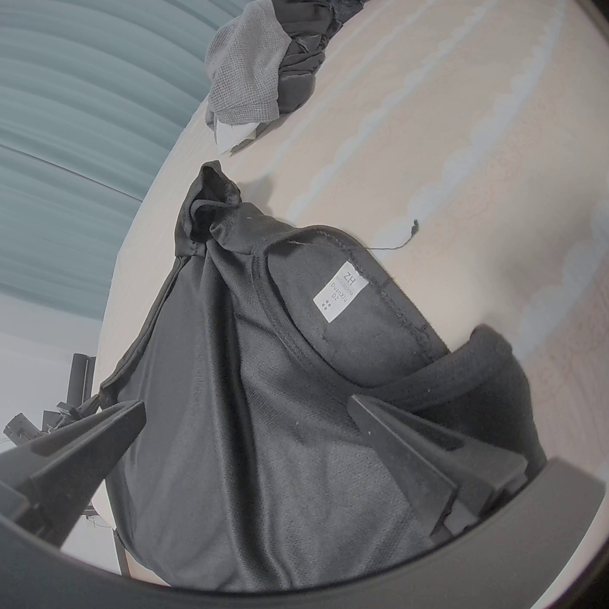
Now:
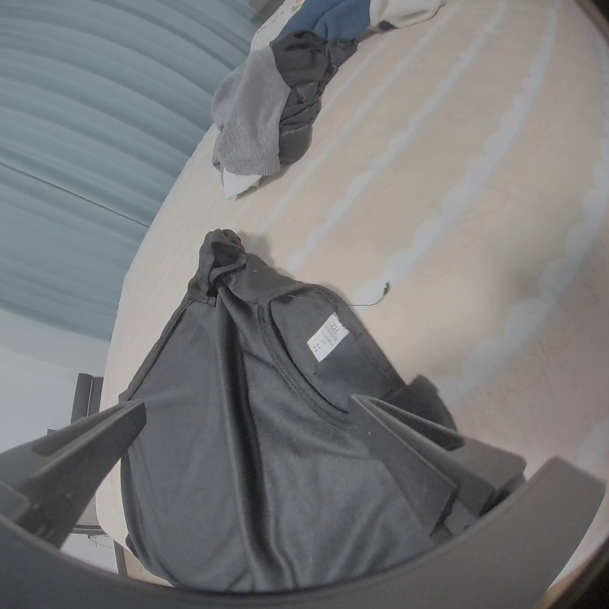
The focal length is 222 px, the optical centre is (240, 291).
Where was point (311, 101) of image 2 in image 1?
[313, 51]
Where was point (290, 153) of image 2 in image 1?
[290, 101]
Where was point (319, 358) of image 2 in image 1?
[329, 319]
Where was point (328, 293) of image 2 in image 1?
[339, 236]
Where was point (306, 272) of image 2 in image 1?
[310, 218]
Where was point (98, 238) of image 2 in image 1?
[91, 215]
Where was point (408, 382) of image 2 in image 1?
[453, 344]
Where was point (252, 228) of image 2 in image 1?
[248, 177]
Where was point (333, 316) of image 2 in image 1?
[347, 264]
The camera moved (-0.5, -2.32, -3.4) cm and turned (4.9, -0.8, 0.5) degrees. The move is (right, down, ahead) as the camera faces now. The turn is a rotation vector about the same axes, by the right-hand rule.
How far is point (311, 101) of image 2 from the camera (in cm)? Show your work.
In image 1: (313, 51)
Lens distortion: too large to triangulate
Depth by eye: about 24.7 cm
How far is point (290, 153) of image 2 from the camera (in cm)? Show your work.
In image 1: (290, 101)
Lens distortion: too large to triangulate
Depth by eye: about 24.6 cm
